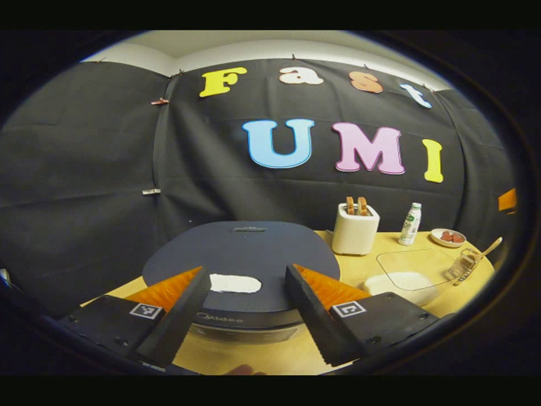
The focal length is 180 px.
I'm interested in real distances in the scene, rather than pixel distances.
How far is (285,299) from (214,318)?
0.075m

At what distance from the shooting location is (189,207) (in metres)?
0.949

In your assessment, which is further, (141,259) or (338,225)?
(141,259)

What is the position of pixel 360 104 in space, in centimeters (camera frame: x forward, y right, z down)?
(69.0, 47.7, -55.7)

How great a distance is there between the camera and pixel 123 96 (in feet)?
1.750

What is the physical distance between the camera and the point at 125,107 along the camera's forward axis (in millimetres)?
581

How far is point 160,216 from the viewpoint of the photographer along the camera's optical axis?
95.8 cm

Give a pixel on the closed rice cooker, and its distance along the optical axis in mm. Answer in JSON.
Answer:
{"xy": [240, 264], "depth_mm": 213}

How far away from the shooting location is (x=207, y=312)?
13.4 centimetres

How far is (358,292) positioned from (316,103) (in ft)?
3.007

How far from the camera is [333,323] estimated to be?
6.9cm

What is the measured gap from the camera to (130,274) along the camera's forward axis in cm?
75.3

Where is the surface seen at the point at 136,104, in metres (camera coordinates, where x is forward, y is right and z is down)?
(0.639, -0.709, -0.638)

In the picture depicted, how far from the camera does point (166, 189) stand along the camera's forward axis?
917 millimetres

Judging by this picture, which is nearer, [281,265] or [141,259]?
[281,265]

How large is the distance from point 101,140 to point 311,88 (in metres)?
1.088

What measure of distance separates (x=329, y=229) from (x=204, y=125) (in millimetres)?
899

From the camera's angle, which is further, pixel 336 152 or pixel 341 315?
pixel 336 152
